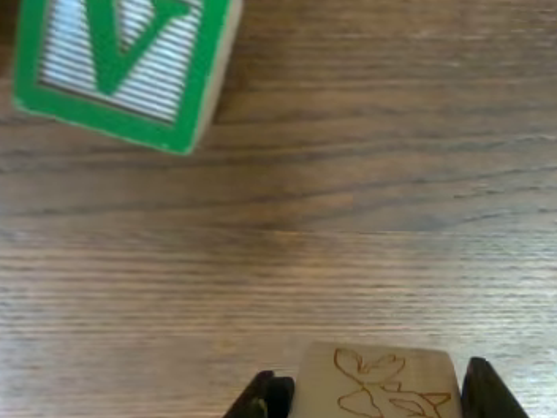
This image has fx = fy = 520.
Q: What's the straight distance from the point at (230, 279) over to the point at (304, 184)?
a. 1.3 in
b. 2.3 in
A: a.
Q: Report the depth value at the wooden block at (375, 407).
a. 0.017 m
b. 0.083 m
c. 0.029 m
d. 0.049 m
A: b.
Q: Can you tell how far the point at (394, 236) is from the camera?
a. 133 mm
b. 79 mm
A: a.
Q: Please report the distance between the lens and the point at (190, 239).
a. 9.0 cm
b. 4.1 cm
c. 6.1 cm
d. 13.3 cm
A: d.
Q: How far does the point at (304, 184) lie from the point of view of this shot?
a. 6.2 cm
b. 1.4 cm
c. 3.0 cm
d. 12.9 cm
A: d.
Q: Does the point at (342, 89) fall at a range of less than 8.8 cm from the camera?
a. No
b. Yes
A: a.
